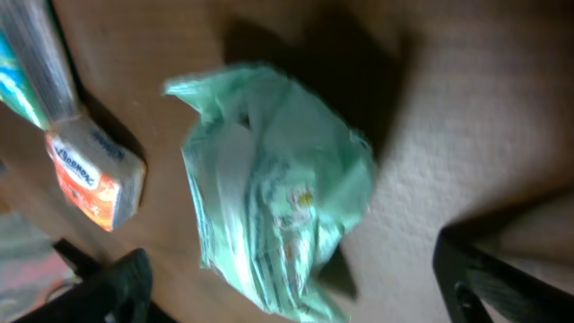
1. For the spot at pixel (184, 281) and the spot at pixel (109, 15), whose distance to the camera is larger?
[A] the spot at pixel (109, 15)
[B] the spot at pixel (184, 281)
[B]
2. Which of these two is further from the camera: the spot at pixel (558, 188), the spot at pixel (381, 206)?
[A] the spot at pixel (558, 188)
[B] the spot at pixel (381, 206)
[B]
3. What depth does the camera see the spot at pixel (380, 195) at?
[A] 9.8 cm
[B] 29.3 cm
[C] 16.9 cm
[D] 5.7 cm
[A]
4. Roughly how far is the spot at pixel (558, 188) from the spot at pixel (100, 292) in the actual scene?
[A] 17.8 cm
[B] 43.7 cm
[C] 11.3 cm
[D] 27.9 cm
[C]
5. What's the camera depth reading for the spot at pixel (247, 21)?
[A] 9.0 cm
[B] 19.2 cm
[A]
6. How far off is the spot at pixel (100, 292) from whoever took this picture?
[A] 3.9 cm
[B] 7.1 cm
[B]
7. What's the straight distance from the spot at pixel (380, 195) over to the spot at pixel (109, 15)?
[A] 13.4 cm
[B] 1.9 cm
[C] 3.7 cm
[D] 7.0 cm
[A]
